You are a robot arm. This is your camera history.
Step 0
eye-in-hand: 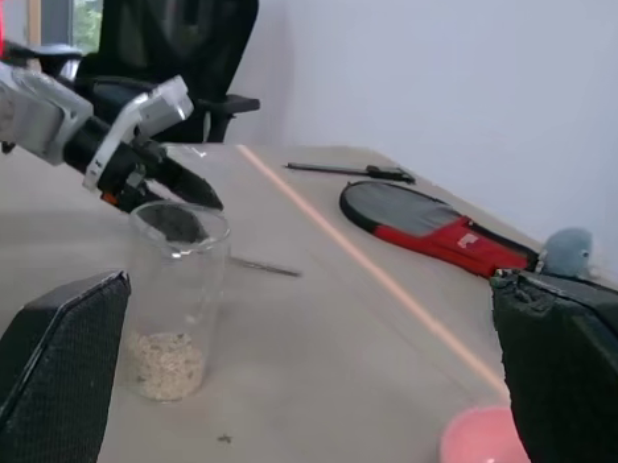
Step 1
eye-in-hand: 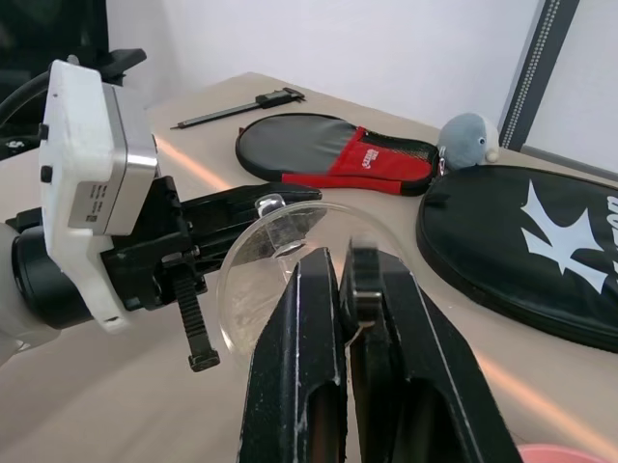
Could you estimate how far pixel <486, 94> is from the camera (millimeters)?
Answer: 705 mm
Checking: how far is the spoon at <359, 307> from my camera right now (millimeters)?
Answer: 64 mm
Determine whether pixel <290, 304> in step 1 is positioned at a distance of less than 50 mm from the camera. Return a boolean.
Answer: false
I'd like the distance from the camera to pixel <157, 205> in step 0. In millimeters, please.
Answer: 352 mm
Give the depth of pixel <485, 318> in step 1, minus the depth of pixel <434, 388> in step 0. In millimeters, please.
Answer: -111 mm
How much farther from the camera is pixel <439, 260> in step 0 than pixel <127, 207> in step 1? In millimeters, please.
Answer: 511 mm
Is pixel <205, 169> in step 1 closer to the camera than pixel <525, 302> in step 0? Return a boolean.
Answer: false
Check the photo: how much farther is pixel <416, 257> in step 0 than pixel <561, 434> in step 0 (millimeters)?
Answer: 565 mm
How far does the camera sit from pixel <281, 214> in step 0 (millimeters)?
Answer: 686 mm
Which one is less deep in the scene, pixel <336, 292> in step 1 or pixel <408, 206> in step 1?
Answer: pixel <336, 292> in step 1
